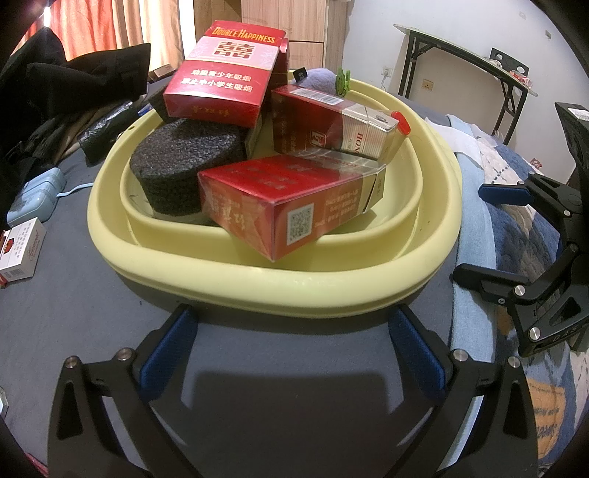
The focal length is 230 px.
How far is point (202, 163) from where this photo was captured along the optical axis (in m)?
0.085

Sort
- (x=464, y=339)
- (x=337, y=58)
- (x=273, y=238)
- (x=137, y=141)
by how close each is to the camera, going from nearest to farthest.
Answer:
(x=273, y=238)
(x=464, y=339)
(x=137, y=141)
(x=337, y=58)

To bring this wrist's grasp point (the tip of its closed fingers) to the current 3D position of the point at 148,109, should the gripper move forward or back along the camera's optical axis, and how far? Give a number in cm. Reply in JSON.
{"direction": "forward", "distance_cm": 6.4}

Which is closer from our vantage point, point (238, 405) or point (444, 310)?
point (238, 405)

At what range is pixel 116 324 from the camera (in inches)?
3.99

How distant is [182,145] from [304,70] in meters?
0.143

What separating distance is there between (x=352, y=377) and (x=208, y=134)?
5.44 inches

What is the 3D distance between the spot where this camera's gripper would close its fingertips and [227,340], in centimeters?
4.5

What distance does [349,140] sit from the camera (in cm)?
11.1

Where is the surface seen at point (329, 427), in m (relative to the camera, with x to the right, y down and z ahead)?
(0.018, 0.088, 0.080)

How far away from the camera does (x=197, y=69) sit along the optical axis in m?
0.079

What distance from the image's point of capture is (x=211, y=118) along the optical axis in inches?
3.68

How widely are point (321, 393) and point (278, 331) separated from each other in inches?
1.52

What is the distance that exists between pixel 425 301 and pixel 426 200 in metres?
0.065

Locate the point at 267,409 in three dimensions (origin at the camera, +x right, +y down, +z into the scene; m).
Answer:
(-0.012, 0.079, 0.085)

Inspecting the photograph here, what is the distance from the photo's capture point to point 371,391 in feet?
0.295

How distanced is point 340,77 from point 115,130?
0.751 feet

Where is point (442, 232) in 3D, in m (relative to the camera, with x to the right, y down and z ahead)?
(0.074, -0.005, 0.093)

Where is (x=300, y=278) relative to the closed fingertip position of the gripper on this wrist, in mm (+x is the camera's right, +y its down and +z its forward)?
(3, -23, -59)

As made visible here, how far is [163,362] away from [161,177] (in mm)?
77

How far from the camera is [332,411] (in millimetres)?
85

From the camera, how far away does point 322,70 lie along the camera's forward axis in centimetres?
16.3

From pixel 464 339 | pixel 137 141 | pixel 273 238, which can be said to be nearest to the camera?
pixel 273 238

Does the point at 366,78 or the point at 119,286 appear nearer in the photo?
the point at 119,286

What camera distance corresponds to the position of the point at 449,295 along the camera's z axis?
0.119 m

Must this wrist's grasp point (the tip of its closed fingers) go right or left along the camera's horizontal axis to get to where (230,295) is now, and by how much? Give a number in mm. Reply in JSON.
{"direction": "left", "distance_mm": 20}

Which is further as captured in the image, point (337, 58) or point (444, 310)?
point (337, 58)
